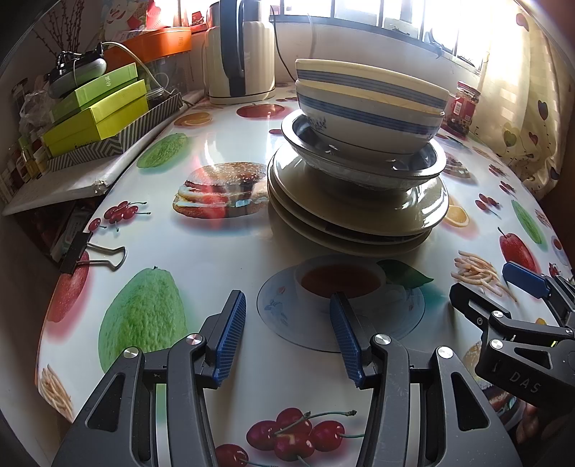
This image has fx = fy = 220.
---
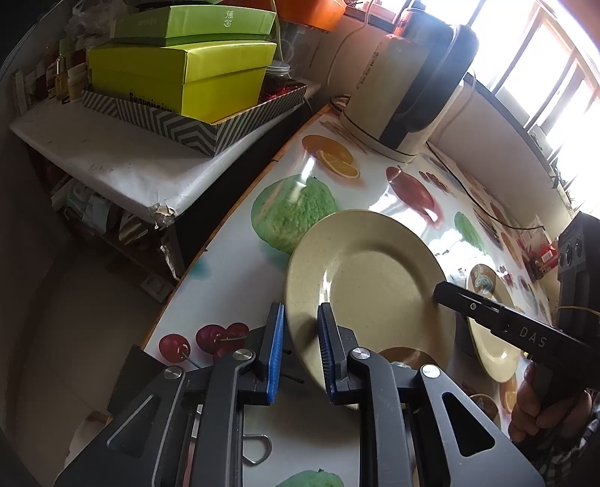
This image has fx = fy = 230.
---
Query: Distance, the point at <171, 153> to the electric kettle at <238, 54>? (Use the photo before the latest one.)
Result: 199 millimeters or so.
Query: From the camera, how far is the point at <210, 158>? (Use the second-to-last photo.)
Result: 228 millimeters or so.
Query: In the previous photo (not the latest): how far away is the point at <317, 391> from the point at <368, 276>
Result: Roughly 79 millimeters in a straight line.
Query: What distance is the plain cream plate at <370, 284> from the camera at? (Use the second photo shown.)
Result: About 155 millimeters.
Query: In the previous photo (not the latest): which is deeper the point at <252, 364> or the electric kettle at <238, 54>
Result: The electric kettle at <238, 54> is the more distant one.
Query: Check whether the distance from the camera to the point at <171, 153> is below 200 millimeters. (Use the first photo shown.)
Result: No
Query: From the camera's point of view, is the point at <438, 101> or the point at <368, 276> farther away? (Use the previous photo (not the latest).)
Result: The more distant is the point at <368, 276>.
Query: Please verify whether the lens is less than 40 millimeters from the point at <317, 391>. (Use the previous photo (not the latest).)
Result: No
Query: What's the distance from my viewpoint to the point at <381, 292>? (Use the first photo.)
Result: 131 millimeters from the camera.
